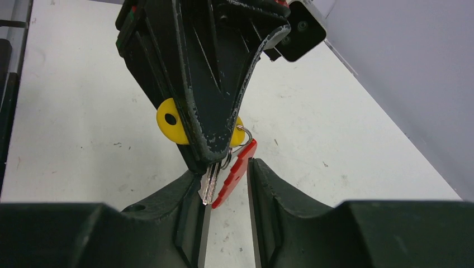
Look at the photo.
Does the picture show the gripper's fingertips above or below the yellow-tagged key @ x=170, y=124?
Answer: Below
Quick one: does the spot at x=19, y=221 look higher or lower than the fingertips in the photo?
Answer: Lower
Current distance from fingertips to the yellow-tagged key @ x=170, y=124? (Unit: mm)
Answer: About 57 mm
